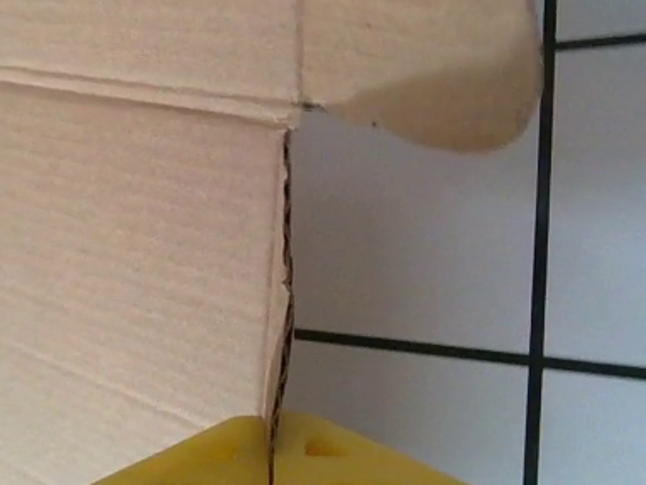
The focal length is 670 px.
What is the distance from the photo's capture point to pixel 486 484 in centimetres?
20.5

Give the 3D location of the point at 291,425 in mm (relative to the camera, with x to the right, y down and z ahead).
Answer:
(-4, 23, 88)

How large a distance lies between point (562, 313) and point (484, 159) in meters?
0.054

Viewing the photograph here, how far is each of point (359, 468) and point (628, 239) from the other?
154 mm

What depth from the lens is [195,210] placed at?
12.1cm

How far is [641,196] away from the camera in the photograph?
0.664ft

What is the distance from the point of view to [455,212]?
0.733 feet

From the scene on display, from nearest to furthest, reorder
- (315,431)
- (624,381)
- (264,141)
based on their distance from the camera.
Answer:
(315,431), (264,141), (624,381)

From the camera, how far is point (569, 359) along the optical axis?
203 mm

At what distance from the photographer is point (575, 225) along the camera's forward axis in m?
0.208

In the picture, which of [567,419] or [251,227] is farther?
[567,419]

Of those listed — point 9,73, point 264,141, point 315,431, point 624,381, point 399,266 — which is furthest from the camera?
point 399,266

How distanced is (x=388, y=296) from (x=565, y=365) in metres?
0.057

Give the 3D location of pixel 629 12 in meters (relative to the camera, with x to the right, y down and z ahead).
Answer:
(0.095, -0.072, 0.213)

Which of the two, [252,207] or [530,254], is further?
[530,254]

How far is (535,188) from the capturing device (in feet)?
0.705

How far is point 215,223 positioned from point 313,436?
48 mm

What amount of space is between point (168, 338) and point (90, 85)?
52 mm

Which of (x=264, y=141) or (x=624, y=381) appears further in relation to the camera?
(x=624, y=381)

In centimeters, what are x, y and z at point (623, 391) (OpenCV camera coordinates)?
(8.2, 4.1, 19.6)

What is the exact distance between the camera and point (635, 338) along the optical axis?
197 mm

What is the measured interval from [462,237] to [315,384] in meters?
0.070

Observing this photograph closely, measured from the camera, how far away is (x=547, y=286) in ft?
0.683
